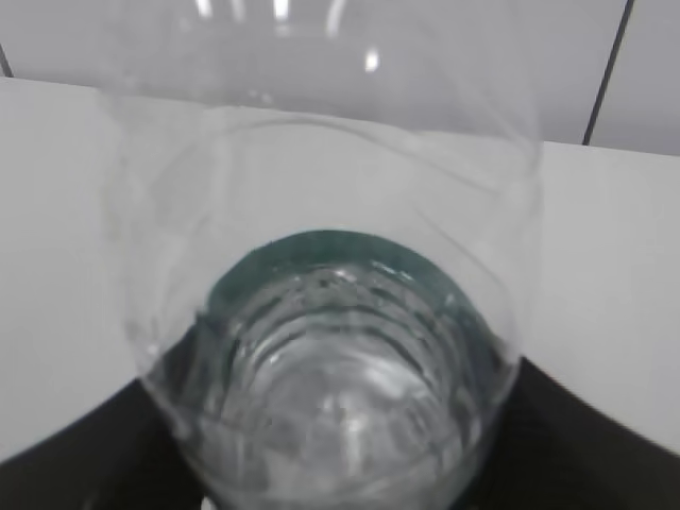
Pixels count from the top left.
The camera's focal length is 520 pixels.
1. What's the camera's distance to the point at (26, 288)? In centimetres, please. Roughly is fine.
23
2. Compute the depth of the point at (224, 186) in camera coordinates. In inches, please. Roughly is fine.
11
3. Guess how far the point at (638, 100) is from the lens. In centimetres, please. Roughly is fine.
30
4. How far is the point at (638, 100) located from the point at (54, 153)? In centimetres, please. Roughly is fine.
34
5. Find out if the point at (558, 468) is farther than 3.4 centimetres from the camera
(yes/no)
yes
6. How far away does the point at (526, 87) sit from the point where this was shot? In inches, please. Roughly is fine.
12
